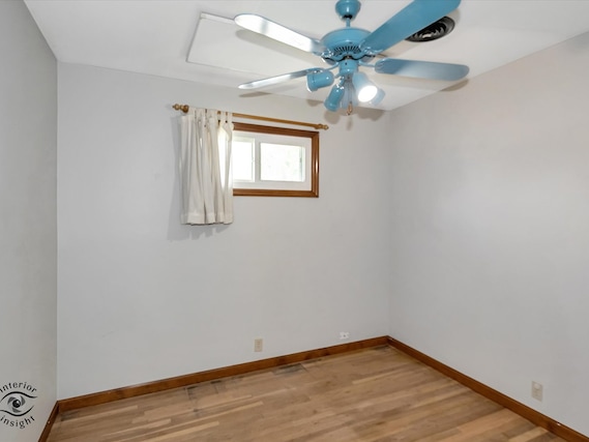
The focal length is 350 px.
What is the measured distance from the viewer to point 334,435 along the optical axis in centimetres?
218

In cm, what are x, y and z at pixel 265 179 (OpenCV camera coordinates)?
(-25, -37, 310)

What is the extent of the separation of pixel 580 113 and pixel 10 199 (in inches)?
121

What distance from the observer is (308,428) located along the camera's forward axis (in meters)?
2.26

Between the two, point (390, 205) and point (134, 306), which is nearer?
point (134, 306)

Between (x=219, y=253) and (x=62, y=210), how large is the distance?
112 centimetres

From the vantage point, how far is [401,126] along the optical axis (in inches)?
136

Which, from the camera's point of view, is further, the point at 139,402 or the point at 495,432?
the point at 139,402

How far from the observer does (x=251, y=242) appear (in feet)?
9.84

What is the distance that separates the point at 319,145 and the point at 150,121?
1.45 metres

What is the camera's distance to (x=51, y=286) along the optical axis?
2.29m

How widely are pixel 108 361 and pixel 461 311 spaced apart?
109 inches

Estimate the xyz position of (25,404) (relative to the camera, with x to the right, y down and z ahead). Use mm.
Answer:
(-1369, 934, 1824)

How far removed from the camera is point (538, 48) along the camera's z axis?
2.15 m

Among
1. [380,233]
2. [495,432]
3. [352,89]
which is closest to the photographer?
[352,89]

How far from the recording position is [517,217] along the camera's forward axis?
2.36 meters

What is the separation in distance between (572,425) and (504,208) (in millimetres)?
1417

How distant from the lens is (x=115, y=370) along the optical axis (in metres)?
2.61

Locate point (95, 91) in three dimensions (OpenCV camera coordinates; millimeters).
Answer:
(-1406, -919, 2516)

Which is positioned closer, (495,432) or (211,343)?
(495,432)

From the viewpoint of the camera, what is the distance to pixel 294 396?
8.61ft

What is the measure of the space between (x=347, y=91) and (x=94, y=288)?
220cm

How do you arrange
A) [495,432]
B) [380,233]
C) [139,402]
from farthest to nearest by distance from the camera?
[380,233] > [139,402] > [495,432]
